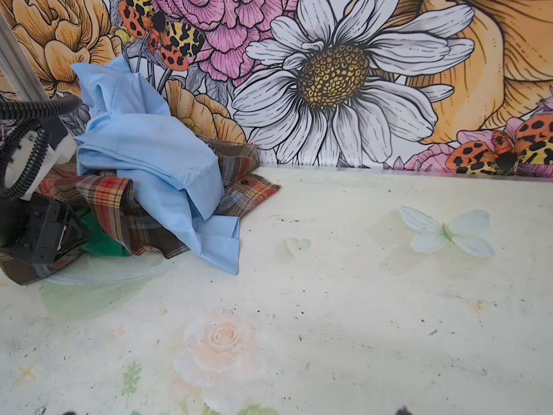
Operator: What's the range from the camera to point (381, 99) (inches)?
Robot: 20.1
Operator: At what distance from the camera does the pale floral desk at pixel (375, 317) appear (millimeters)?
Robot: 348
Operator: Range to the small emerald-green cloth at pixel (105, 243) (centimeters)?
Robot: 43.7
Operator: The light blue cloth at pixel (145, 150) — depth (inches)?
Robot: 17.3
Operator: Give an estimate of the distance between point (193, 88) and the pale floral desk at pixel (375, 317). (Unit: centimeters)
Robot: 46.7
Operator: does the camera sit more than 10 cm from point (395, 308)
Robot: Yes.
